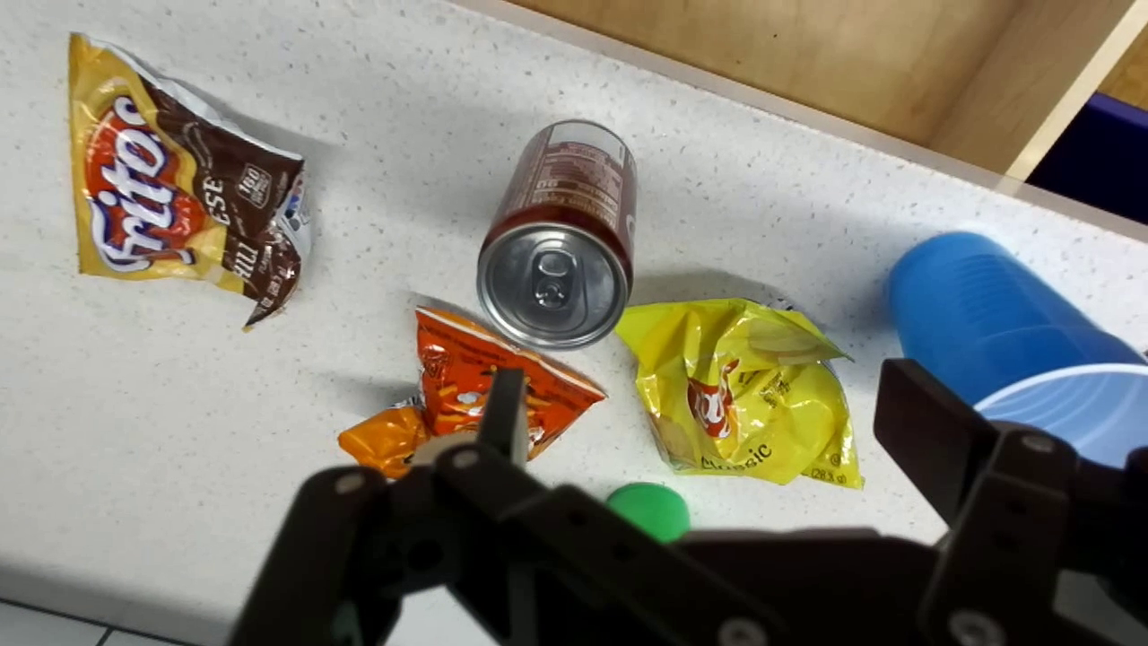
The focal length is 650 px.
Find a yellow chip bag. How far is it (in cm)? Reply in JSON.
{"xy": [744, 396], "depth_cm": 34.5}
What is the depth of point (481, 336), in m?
0.359
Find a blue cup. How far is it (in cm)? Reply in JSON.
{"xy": [995, 315], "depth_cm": 25.8}
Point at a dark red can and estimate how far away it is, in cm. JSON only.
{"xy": [574, 197], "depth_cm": 23.0}
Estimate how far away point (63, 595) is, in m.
0.589
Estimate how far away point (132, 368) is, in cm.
41.8
